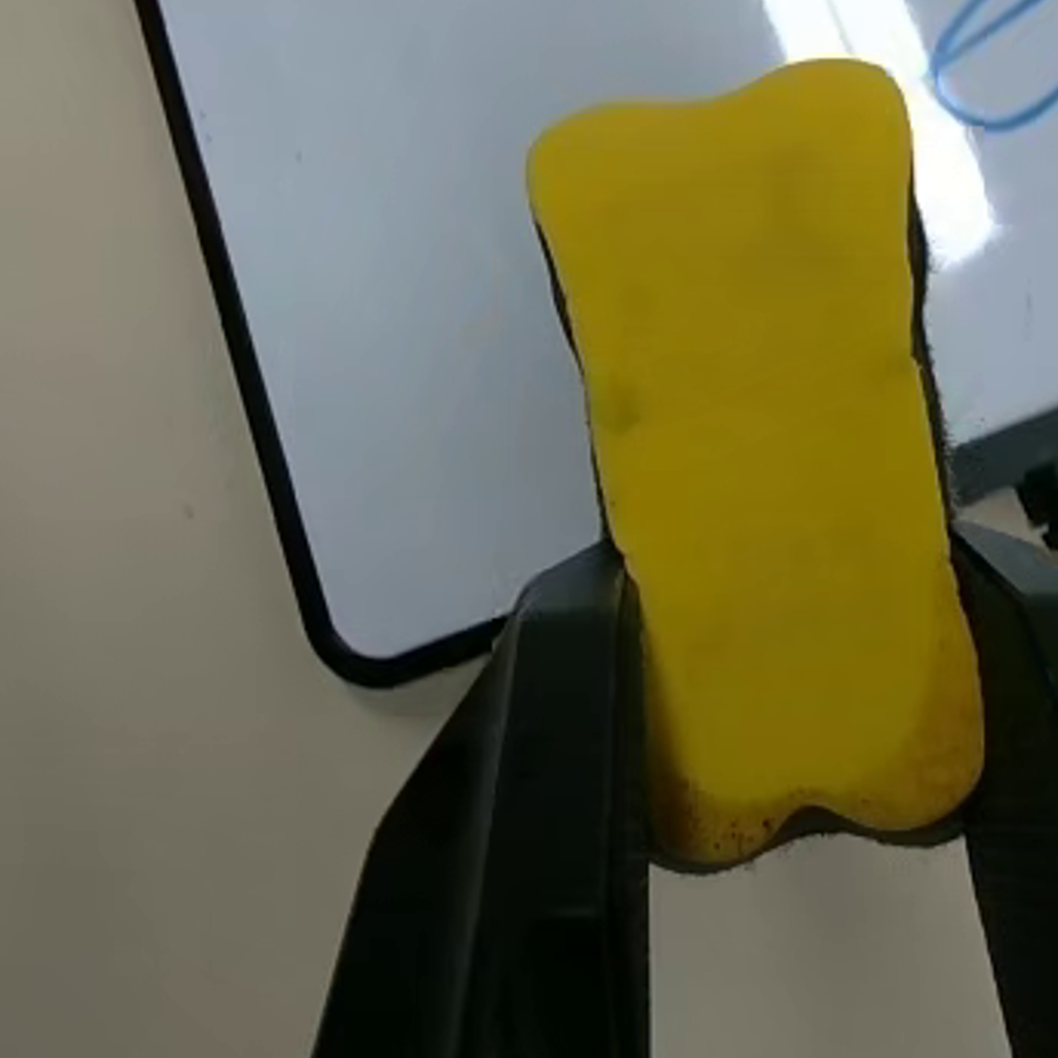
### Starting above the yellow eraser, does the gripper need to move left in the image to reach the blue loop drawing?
no

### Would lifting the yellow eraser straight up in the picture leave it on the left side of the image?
no

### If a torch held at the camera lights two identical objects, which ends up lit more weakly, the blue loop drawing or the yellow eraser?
the blue loop drawing

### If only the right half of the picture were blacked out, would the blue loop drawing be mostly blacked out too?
yes

